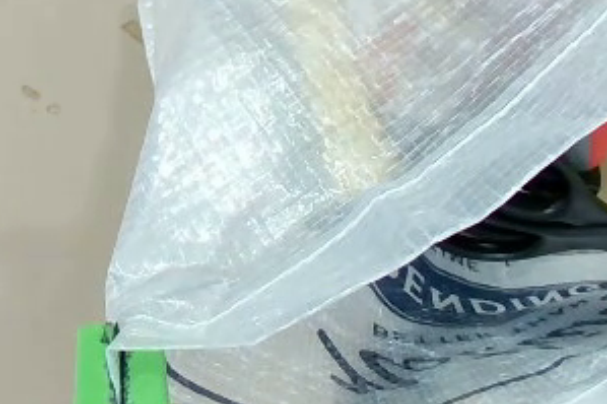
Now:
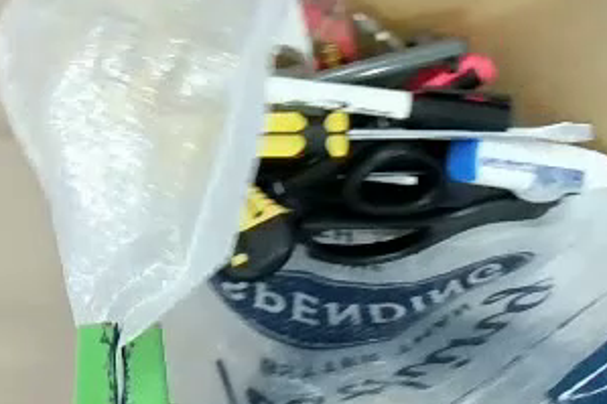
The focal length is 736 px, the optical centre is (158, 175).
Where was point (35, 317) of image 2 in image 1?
[110, 223]
